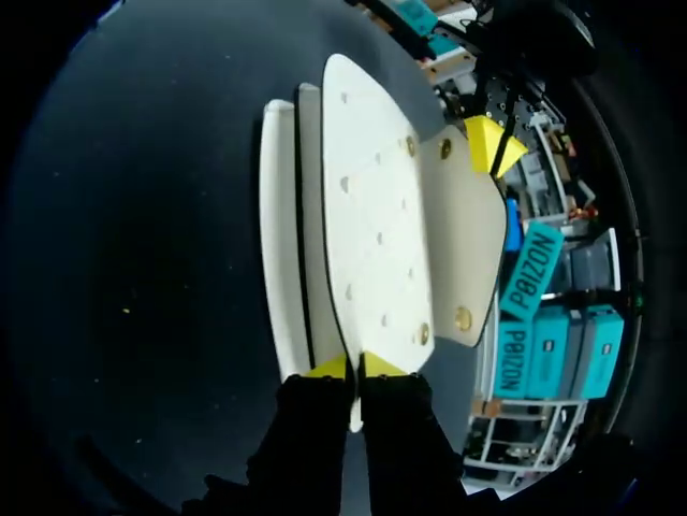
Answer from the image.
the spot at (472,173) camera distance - 15cm
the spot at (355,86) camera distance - 11cm
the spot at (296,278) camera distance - 13cm
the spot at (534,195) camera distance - 180cm
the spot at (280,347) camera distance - 13cm
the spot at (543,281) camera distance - 60cm
